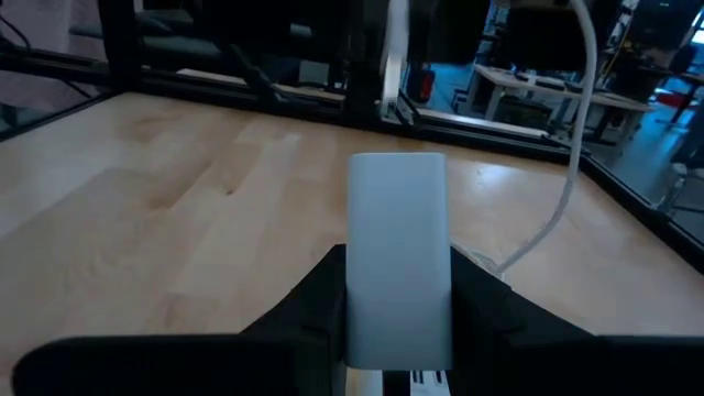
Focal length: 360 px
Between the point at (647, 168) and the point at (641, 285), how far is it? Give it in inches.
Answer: 138.1 in.
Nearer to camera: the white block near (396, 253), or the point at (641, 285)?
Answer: The white block near (396, 253).
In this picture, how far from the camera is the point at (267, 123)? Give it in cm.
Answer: 50.4 cm.
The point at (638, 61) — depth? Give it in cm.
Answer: 302.8 cm.
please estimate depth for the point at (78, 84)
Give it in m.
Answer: 0.512 m.
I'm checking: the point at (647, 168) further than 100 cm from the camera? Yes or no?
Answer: Yes.
